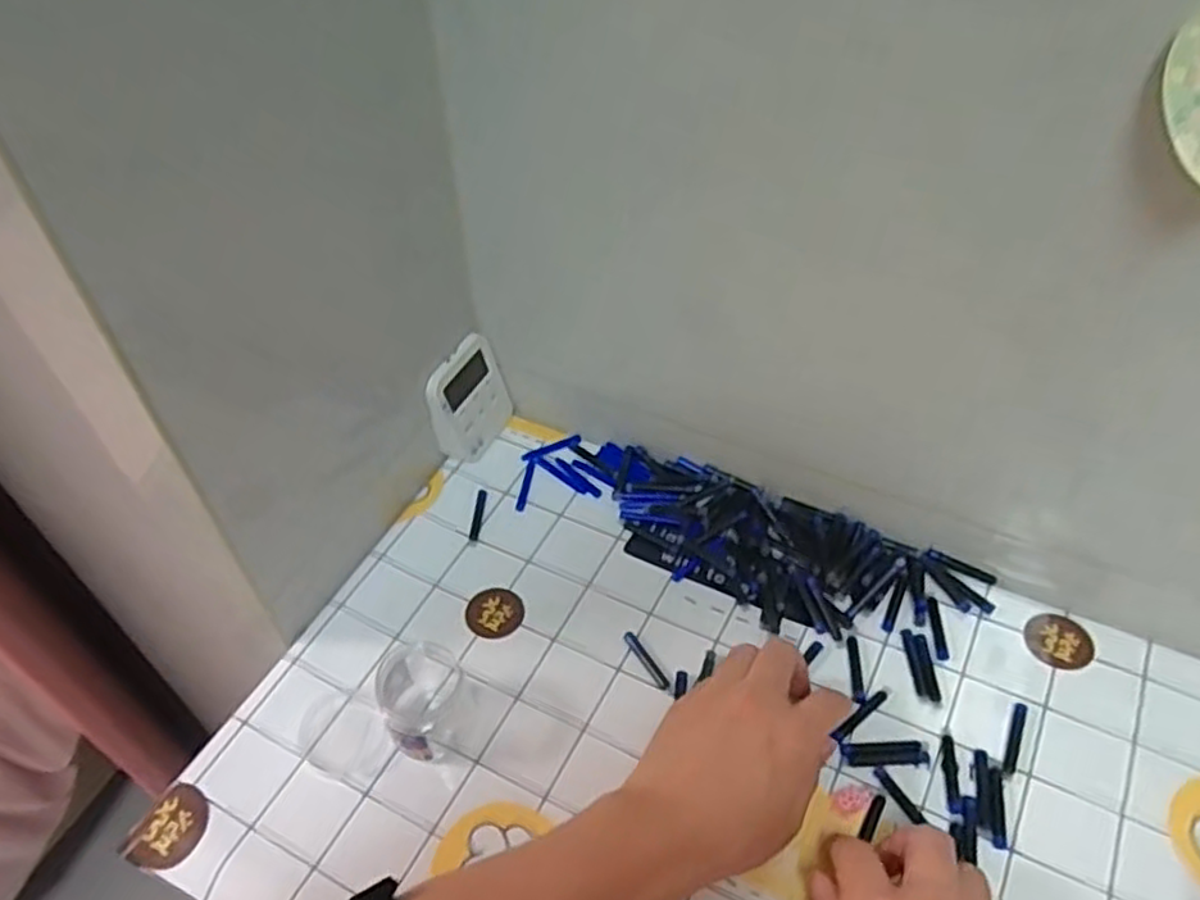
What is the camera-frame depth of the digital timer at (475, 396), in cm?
64.8
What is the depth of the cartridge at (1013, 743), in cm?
49.9
